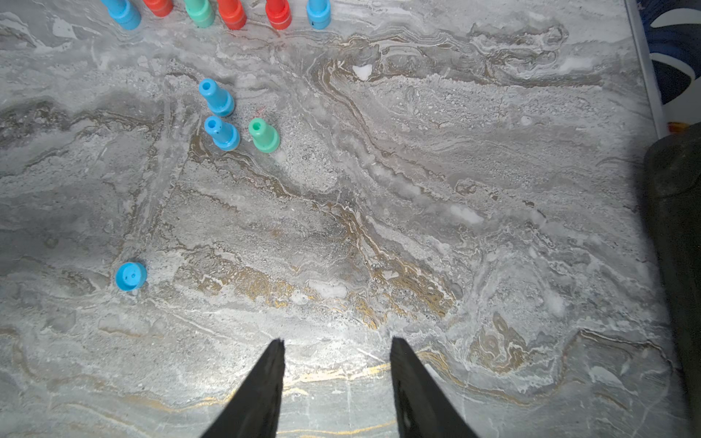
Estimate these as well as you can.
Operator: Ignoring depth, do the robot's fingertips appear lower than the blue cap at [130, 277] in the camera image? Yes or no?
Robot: Yes
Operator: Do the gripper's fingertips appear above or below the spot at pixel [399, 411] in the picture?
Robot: Above
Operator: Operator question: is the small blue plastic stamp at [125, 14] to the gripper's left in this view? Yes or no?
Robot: Yes
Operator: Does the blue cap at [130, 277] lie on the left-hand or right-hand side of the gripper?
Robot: Left
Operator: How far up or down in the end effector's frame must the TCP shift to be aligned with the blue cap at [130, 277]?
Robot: Down 7.5 cm
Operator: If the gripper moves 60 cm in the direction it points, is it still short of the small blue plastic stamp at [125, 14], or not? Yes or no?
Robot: No
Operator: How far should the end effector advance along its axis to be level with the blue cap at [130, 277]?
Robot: 12.9 cm
